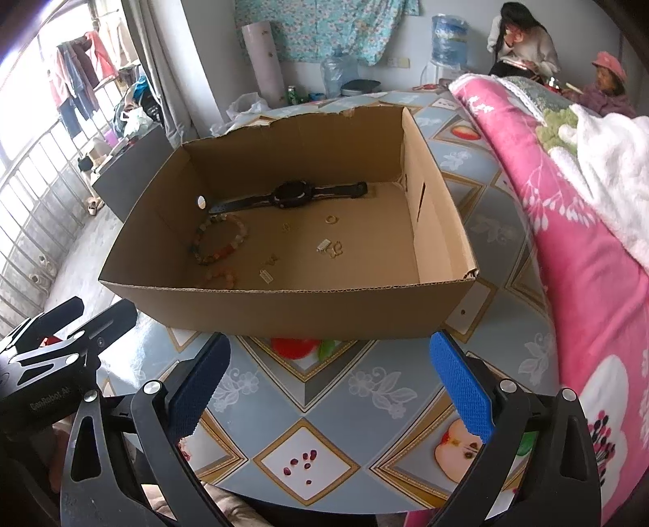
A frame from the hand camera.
<question>Please tell me the depth of the spot at (480,171) as seen from the camera. (Unit: mm)</question>
<answer>293 millimeters or so.</answer>
<question>Can you measure the spot at (480,171) to the spot at (308,201)? (Unit: mm)</question>
<answer>Roughly 251 millimeters in a straight line.</answer>
<question>How far away from the viewer does the spot at (308,201) sit? (Unit: mm)</question>
<answer>Around 317 millimeters.</answer>
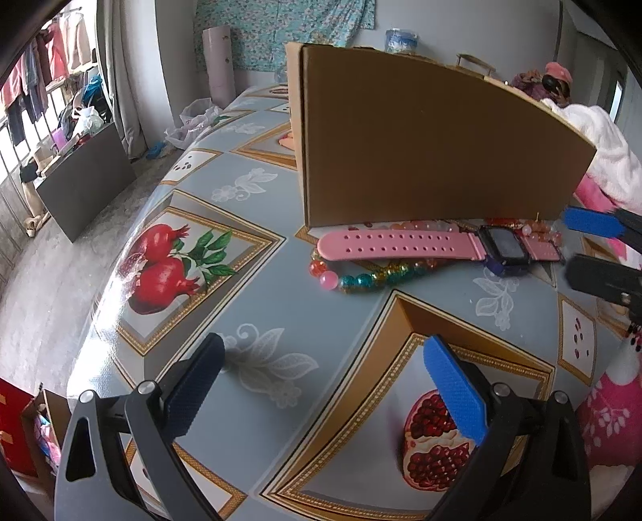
<question>Please tell me the depth of the spot at (135,148) as seen from the camera. (Unit: mm)</question>
<answer>1158 millimeters or so.</answer>
<question>Can you measure the spot at (230,406) to the spot at (424,99)? (Unit: mm)</question>
<answer>Roughly 184 millimeters in a straight line.</answer>
<question>How far away from the viewer does the spot at (124,248) sit? (Unit: mm)</question>
<answer>Around 157 millimeters.</answer>
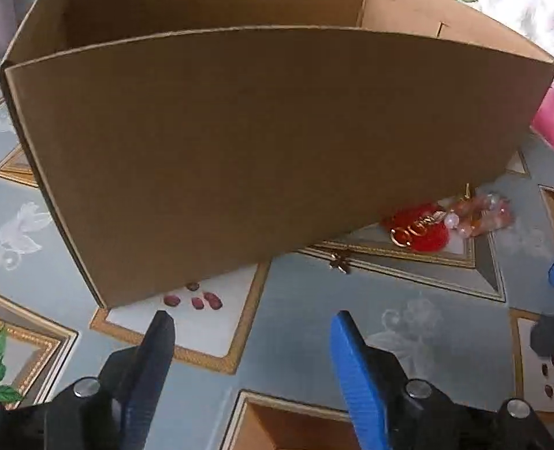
<question>Please tell me the depth of the spot at (21,240) as seen from the camera. (Unit: mm)</question>
<answer>157 millimeters or so.</answer>
<question>Can you measure the spot at (240,239) to the spot at (11,366)? (Unit: mm)</question>
<answer>Roughly 119 millimeters in a straight line.</answer>
<question>How far away from the viewer does the spot at (240,239) sit? (Unit: mm)</question>
<answer>Around 147 millimeters.</answer>
